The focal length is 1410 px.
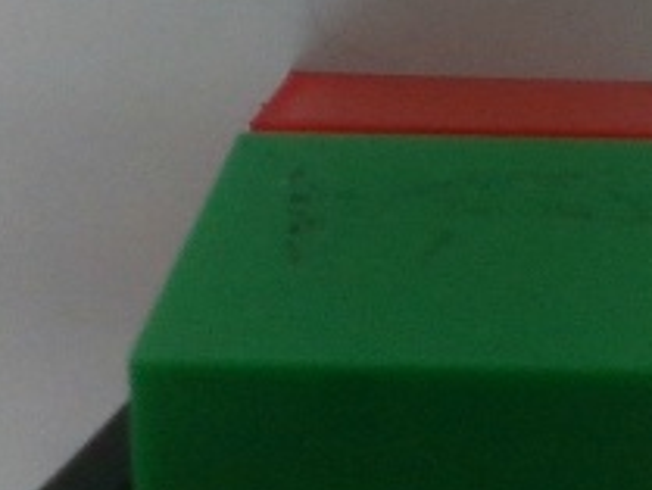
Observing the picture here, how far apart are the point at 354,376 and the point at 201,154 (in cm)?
10.5

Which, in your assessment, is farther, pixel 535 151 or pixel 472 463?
pixel 535 151

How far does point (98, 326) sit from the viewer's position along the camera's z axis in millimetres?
197

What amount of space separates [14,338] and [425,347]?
118 mm

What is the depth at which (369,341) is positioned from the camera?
3.63 inches

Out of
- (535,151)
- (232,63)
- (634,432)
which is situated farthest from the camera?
(232,63)

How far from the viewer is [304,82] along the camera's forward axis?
0.18m

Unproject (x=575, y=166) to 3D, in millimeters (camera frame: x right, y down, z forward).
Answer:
(23, -7, 129)

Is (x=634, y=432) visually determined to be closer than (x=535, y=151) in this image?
Yes

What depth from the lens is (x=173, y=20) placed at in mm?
185

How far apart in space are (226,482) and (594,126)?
8.9cm

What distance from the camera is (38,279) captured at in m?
0.20

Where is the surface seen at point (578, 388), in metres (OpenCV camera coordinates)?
(0.016, 0.009, 0.088)

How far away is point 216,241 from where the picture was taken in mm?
110

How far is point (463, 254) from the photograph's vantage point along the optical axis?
0.11 m

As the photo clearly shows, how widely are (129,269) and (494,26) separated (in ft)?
0.20

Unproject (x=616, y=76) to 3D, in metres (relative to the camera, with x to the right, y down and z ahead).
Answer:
(0.039, -0.022, 0.185)

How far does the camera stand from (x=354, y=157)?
131 millimetres

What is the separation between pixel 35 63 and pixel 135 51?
0.043 feet

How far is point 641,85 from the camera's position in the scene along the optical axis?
184 mm

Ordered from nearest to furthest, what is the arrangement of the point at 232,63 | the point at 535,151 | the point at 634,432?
the point at 634,432 → the point at 535,151 → the point at 232,63

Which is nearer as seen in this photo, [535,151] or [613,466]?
[613,466]

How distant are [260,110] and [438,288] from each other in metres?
0.08
